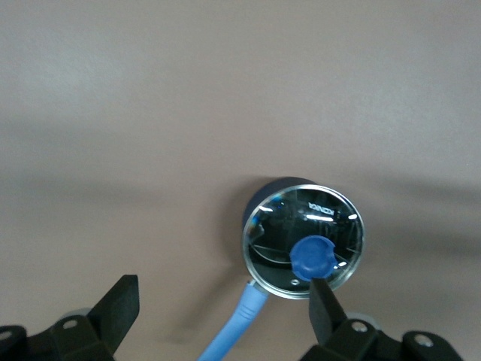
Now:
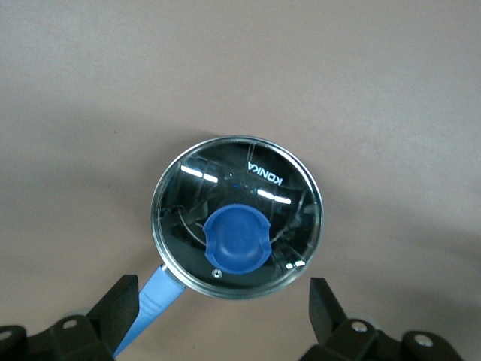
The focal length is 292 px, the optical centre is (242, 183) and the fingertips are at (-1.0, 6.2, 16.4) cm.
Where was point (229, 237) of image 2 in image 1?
[307, 257]
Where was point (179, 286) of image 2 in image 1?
[264, 294]
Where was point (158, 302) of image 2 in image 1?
[251, 308]
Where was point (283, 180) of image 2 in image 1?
[334, 211]
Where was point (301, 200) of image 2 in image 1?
[347, 223]
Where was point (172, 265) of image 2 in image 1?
[260, 281]
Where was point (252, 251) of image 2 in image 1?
[323, 264]
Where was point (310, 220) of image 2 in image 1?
[354, 235]
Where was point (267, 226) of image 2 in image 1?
[332, 246]
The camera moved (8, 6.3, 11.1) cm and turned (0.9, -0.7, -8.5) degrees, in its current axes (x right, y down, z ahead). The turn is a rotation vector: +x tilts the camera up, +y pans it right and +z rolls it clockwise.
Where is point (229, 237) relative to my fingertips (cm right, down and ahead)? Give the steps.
In image 1: (307, 257)
Lens distortion: small
With the camera's turn undone = (307, 257) rotated by (-0.9, 0.7, 8.5) degrees = (299, 271)
Disparity in x = 299 - 229 = 70 px
Pixels from centre = 299 - 242 = 57 px
Depth = (focal length * move right - pixels from centre * move ahead) / disparity = (292 * 8 - 57 * 11.1) / 70 = (2336 - 632.7) / 70 = 1703.3 / 70 = 24.3 cm
Right of the camera = (x - centre x) * depth / focal length = (229 - 242) * 24.3 / 292 = -1.1 cm
Down from the camera = (y - centre y) * depth / focal length = (237 - 183) * 24.3 / 292 = 4.5 cm
Offset = (right, down, depth) - fingertips = (-1.1, 4.5, 24.3) - (-1.0, 6.2, 16.4) = (-0.1, -1.7, 7.9) cm
Between the fingers? no
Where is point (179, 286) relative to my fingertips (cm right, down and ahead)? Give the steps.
In image 1: (264, 294)
Lens distortion: small
With the camera's turn undone = (264, 294) rotated by (-0.9, 0.7, 8.5) degrees = (251, 302)
Disparity in x = 251 - 179 = 72 px
Pixels from centre = 251 - 242 = 9 px
Depth = (focal length * move right - pixels from centre * move ahead) / disparity = (292 * 8 - 9 * 11.1) / 72 = (2336 - 99.9) / 72 = 2236.1 / 72 = 31.1 cm
Right of the camera = (x - centre x) * depth / focal length = (179 - 242) * 31.1 / 292 = -6.7 cm
Down from the camera = (y - centre y) * depth / focal length = (286 - 183) * 31.1 / 292 = 11.0 cm
Offset = (right, down, depth) - fingertips = (-6.7, 11.0, 31.1) - (-1.0, 6.2, 16.4) = (-5.7, 4.8, 14.7) cm
Between the fingers? no
